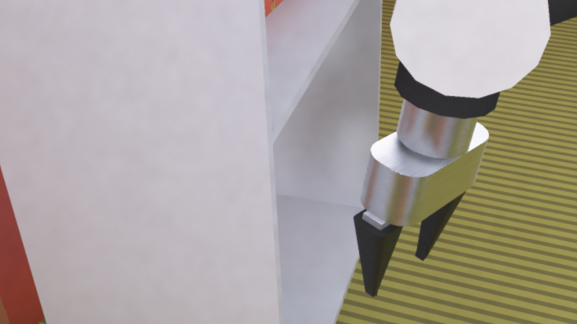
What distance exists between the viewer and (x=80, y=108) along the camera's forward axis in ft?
1.59

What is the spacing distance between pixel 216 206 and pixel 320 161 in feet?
1.18

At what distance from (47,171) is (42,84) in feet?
0.22

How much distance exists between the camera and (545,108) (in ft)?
3.39

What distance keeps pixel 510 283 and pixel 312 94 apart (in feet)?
0.89

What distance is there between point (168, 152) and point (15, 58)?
0.11 metres

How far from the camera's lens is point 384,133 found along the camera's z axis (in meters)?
1.00

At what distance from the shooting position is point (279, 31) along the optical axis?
22.68 inches

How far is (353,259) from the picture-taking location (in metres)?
0.79

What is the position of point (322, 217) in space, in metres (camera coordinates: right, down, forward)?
(0.037, 0.060, 0.851)

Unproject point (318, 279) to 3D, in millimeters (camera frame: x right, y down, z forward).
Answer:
(29, 115, 771)

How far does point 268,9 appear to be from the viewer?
0.60m

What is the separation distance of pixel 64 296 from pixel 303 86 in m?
0.24

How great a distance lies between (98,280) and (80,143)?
11.9 cm

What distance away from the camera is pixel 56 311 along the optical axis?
0.61m

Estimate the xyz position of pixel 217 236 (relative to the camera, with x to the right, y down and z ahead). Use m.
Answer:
(-0.045, 0.048, 0.509)

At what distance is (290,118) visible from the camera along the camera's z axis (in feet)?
2.71

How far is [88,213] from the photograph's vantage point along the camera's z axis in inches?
21.03
